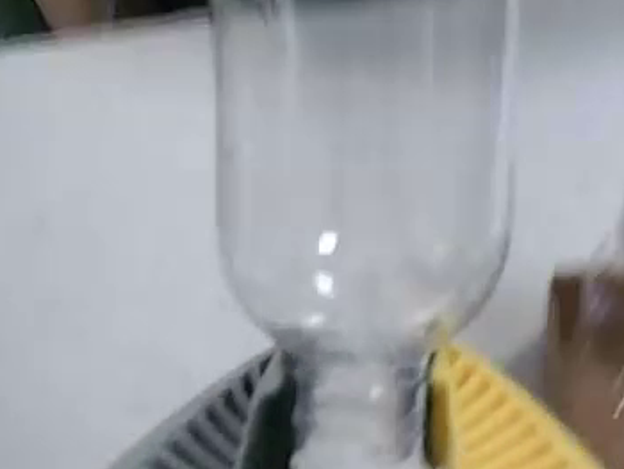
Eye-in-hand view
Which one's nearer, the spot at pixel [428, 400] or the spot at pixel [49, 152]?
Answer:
spot at pixel [428, 400]
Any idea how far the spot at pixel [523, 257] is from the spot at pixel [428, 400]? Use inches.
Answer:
11.2
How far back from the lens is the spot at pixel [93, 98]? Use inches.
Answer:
21.2
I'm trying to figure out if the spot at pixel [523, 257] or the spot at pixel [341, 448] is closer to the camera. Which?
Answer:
spot at pixel [341, 448]
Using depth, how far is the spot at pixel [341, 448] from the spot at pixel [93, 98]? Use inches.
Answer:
17.2
